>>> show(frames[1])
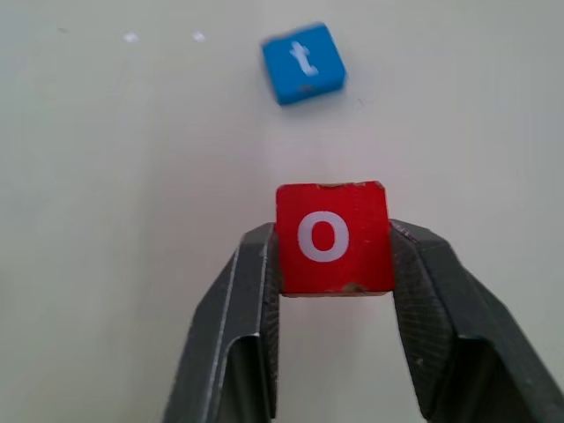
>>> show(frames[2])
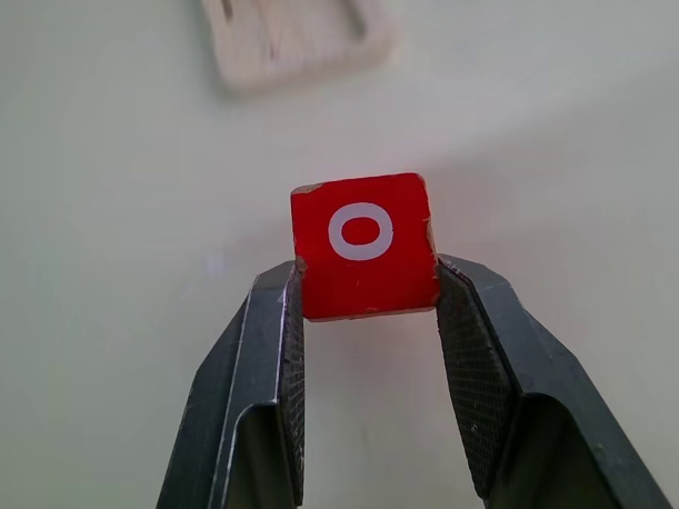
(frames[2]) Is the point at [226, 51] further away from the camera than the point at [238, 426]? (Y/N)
Y

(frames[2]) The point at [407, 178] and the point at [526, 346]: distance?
The distance is about 5.2 cm.

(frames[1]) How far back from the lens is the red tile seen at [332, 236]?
Looks like 9.5 cm.

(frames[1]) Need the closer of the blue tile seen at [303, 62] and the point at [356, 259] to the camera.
The point at [356, 259] is the nearer one.

